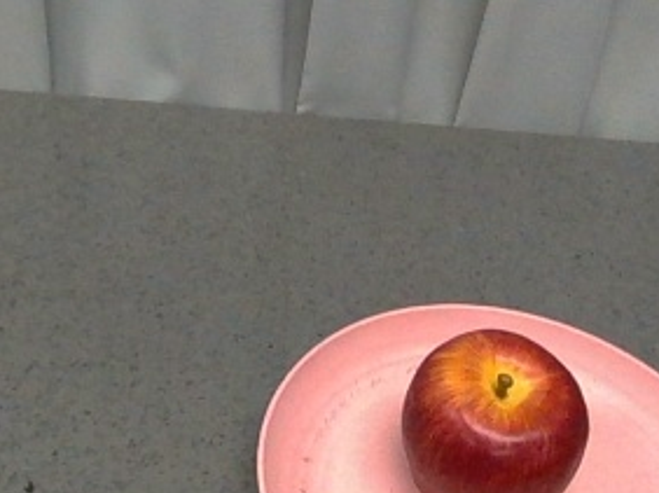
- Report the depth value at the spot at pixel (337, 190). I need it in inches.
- 25.9 in.
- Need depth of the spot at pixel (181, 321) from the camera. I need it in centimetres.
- 52.8 cm.
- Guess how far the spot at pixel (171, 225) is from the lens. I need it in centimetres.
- 60.3 cm.
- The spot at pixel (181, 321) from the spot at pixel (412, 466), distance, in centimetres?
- 17.2 cm.
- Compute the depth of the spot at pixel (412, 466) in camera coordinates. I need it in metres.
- 0.416 m.
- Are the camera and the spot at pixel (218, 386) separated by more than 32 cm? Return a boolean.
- True
